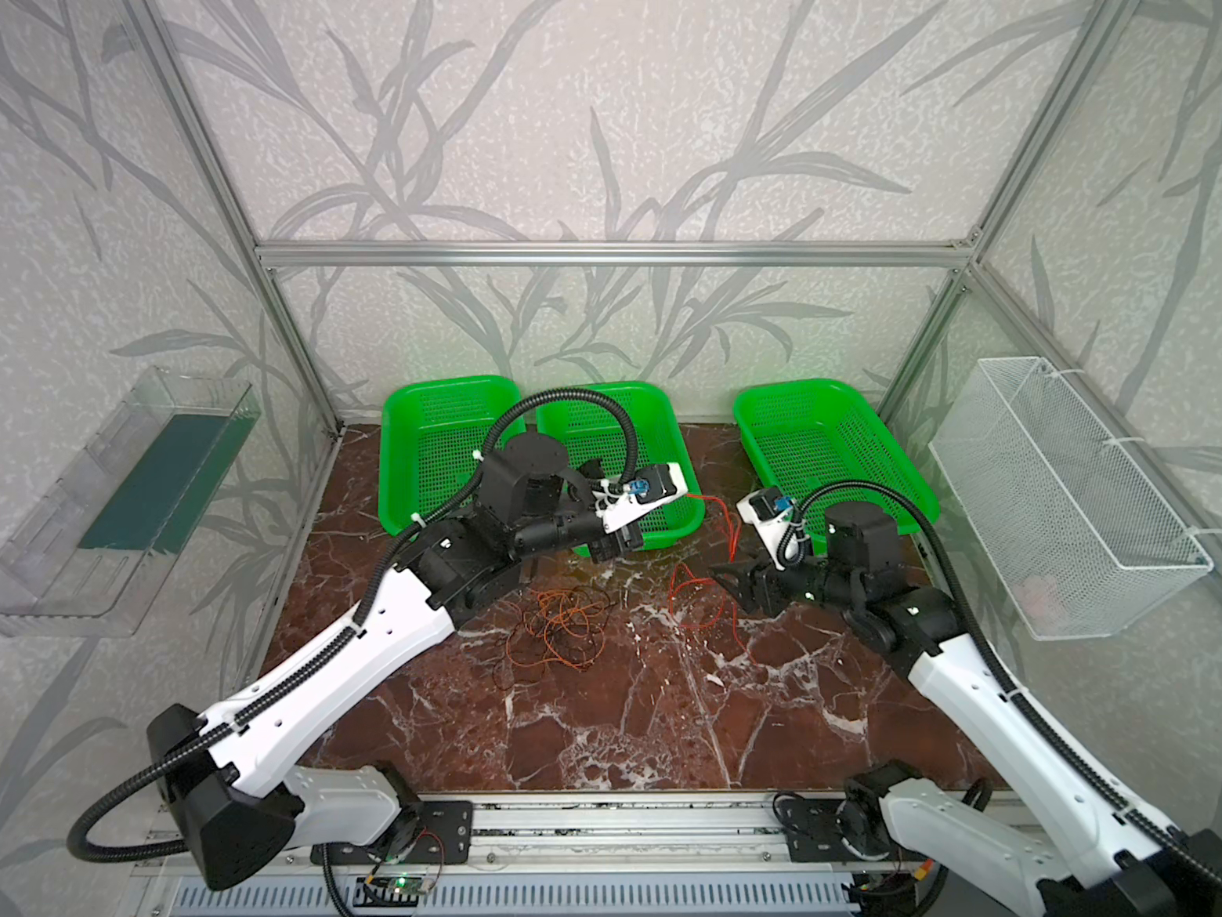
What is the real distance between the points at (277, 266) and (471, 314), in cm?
32.8
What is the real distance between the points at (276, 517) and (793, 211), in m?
1.053
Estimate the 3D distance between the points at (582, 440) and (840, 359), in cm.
55.3
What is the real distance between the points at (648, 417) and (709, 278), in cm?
29.5
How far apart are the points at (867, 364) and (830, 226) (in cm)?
33.3
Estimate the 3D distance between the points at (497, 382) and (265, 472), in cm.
46.4
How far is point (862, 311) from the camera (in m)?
1.088
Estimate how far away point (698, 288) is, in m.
1.048
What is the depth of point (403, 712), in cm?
85.4
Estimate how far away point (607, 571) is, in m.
1.011
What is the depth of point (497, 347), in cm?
113.9
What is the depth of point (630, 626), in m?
0.944
